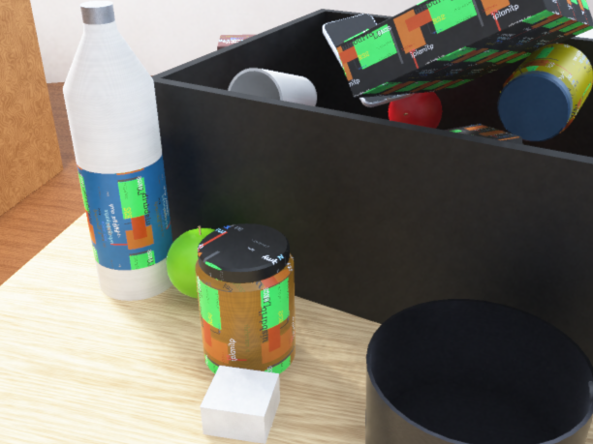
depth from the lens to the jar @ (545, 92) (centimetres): 71.3
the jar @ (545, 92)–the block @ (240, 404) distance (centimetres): 44.0
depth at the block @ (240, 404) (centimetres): 57.6
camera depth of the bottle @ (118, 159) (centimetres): 68.2
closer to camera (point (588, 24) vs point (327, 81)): point (588, 24)
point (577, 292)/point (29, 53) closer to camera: point (577, 292)
